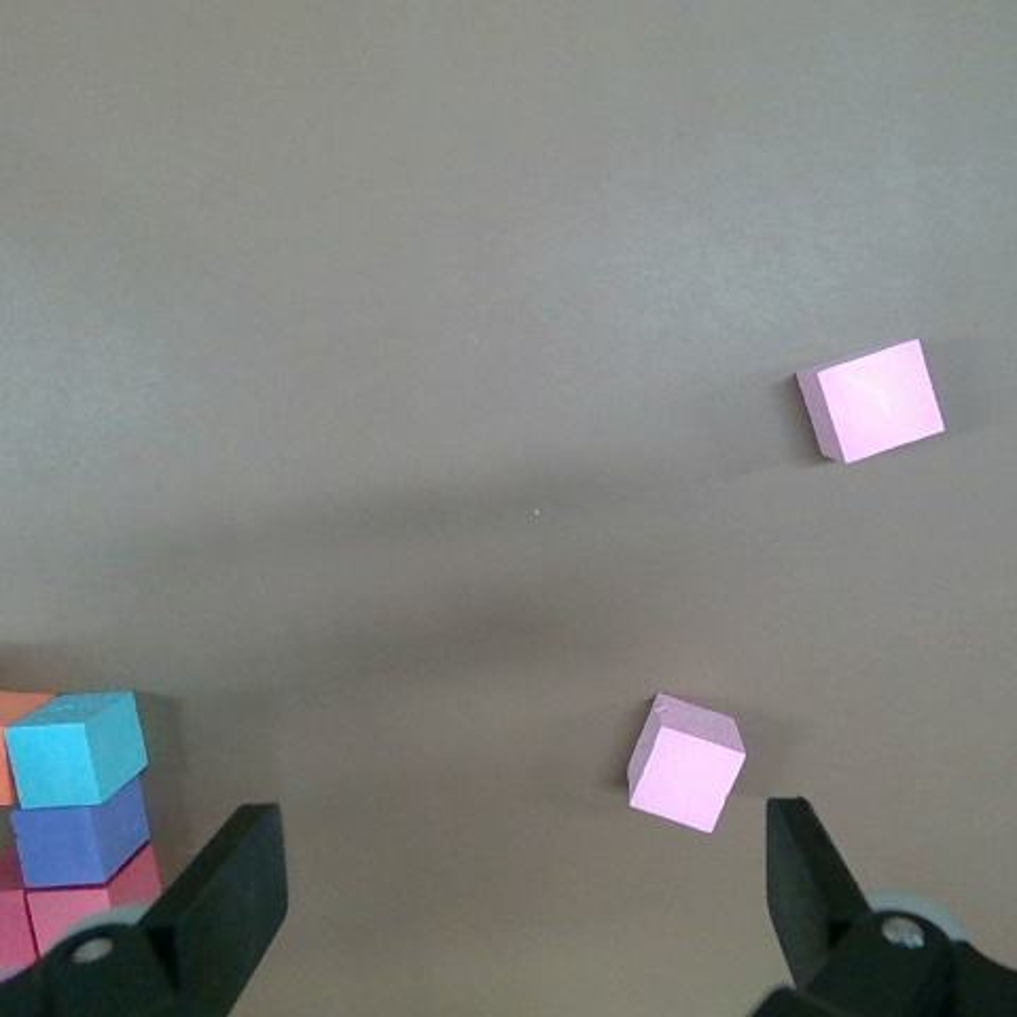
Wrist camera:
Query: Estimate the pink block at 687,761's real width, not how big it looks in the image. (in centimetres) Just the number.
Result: 6.7
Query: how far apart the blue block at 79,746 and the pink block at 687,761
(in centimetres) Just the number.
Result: 41.5
